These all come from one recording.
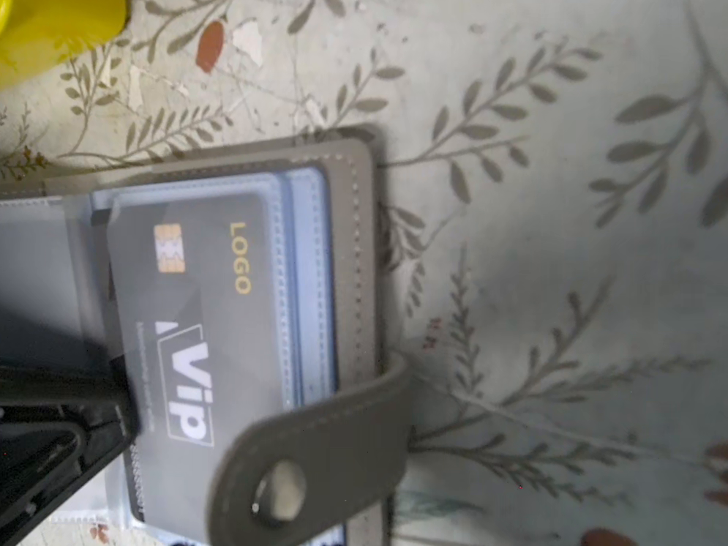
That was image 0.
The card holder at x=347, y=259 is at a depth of 0.103 m.
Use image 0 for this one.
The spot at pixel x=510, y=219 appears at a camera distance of 0.098 m.
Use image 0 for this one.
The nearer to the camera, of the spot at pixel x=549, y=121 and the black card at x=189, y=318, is the spot at pixel x=549, y=121.
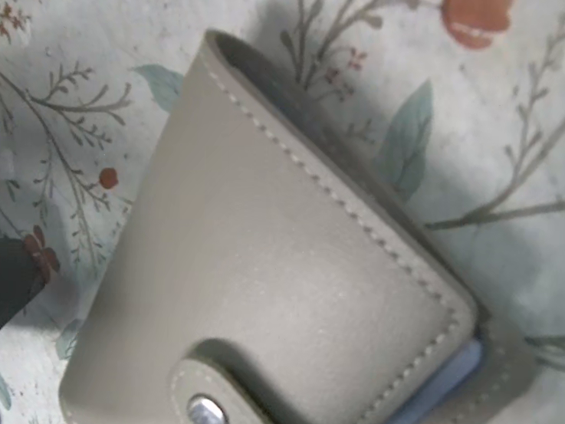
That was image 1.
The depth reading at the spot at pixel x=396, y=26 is 0.093 m.
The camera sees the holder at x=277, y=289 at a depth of 0.093 m.
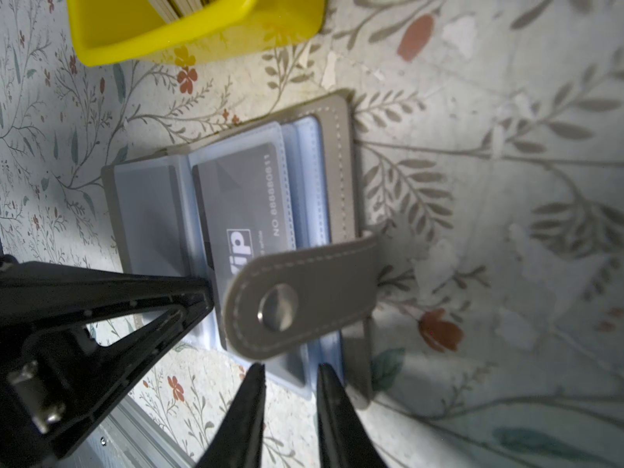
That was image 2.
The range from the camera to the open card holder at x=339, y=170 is 0.085 m.
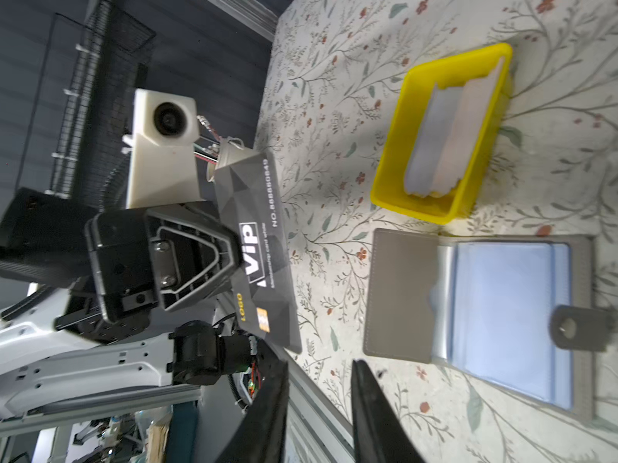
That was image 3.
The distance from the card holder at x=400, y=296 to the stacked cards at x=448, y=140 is 0.129 m.
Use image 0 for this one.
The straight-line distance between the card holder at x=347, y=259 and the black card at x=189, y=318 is 0.043 m.
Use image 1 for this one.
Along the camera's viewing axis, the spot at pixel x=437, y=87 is 0.089 m out.
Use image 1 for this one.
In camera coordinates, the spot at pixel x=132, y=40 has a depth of 0.138 m.
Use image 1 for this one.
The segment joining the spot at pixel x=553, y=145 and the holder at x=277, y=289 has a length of 0.051 m.
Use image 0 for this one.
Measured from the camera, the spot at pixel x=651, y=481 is 0.097 m away.
